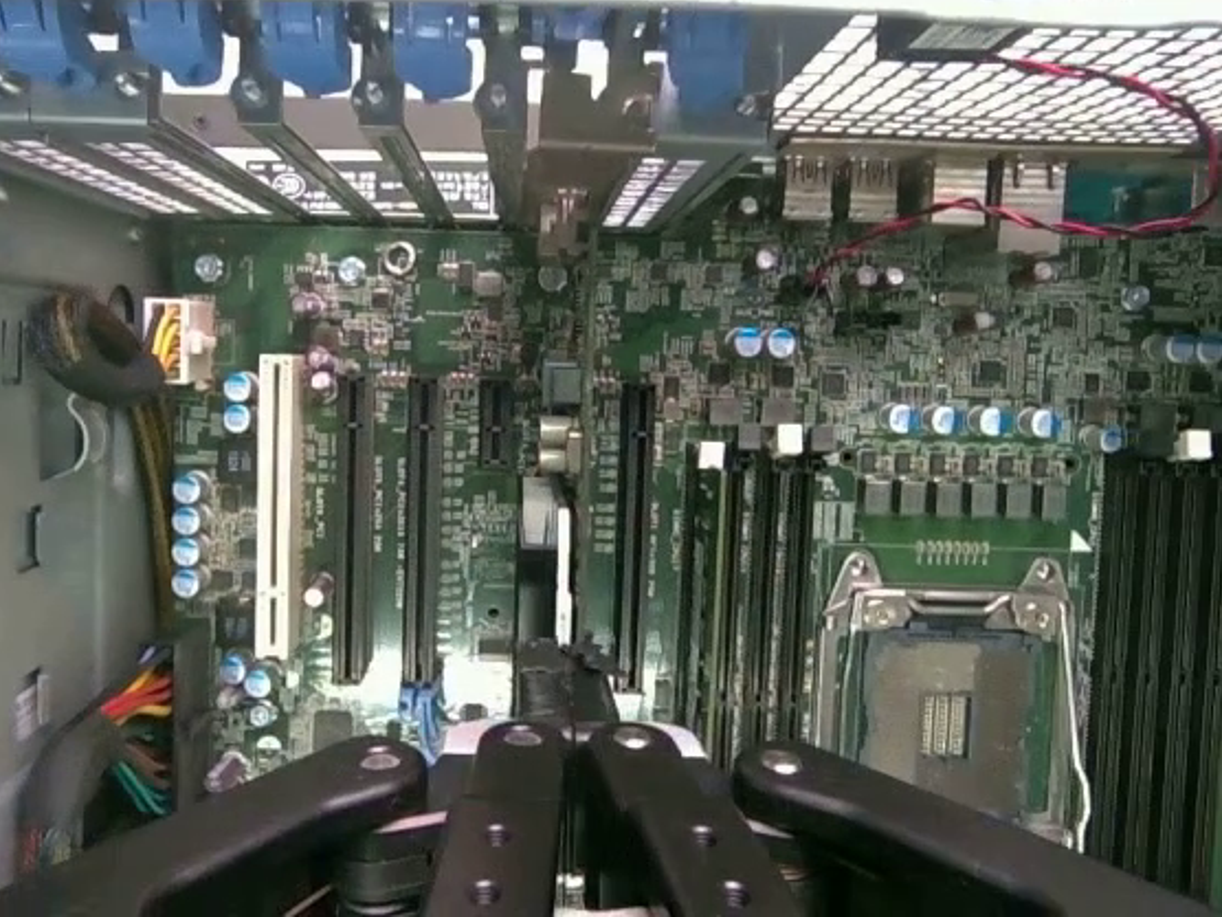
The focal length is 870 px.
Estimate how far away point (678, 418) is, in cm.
25.3
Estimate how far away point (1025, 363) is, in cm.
25.2
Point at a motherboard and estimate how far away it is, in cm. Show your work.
Location: (798, 487)
Opposite edges: (176, 460), (1130, 525)
Size in pixels = sqrt((1130 - 176)^2 + (525 - 460)^2) = 956 px
Actual size ≈ 28.1 cm
Distance = focal length * actual size / size in pixels = 870 * 28.1 / 956 = 25.6 cm
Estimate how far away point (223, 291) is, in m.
0.252
